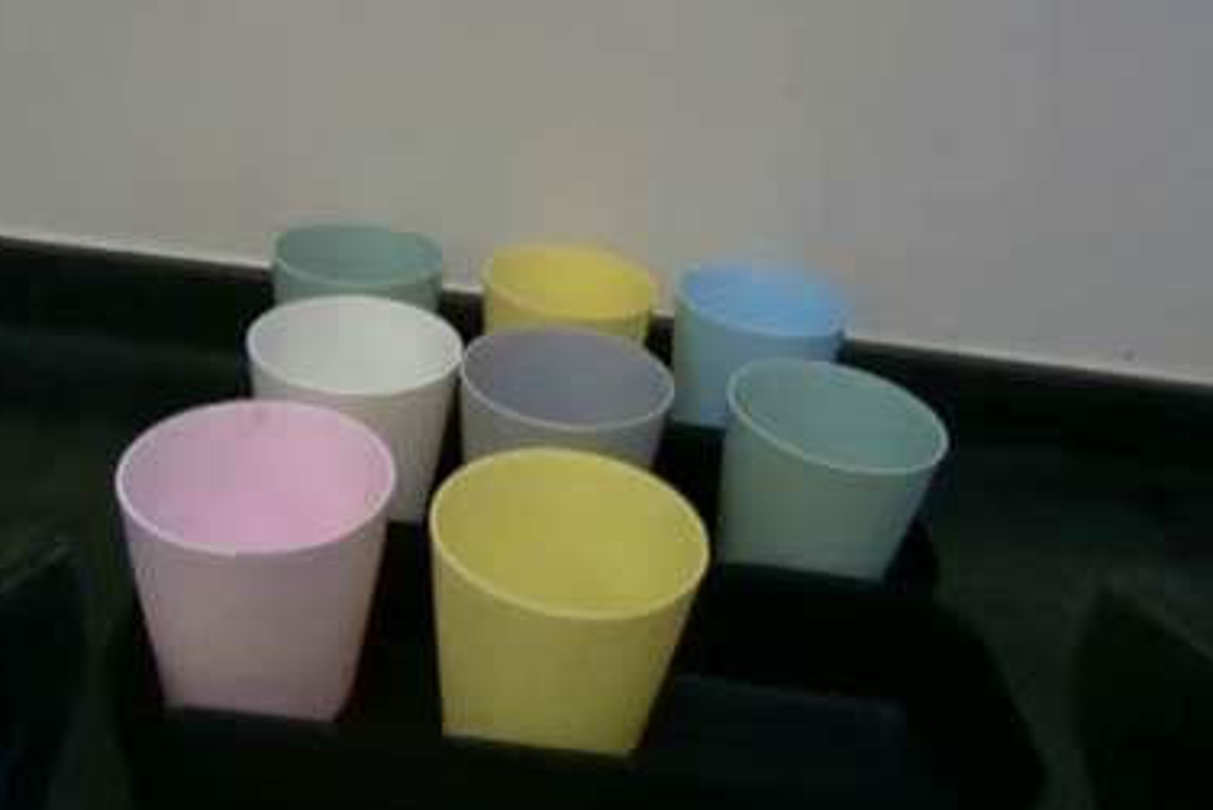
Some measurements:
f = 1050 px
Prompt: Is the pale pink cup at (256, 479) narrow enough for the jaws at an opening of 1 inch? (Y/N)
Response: N

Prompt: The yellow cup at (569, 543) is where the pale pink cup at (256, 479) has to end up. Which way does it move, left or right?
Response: Right

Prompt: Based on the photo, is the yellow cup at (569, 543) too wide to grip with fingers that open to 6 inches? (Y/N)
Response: N

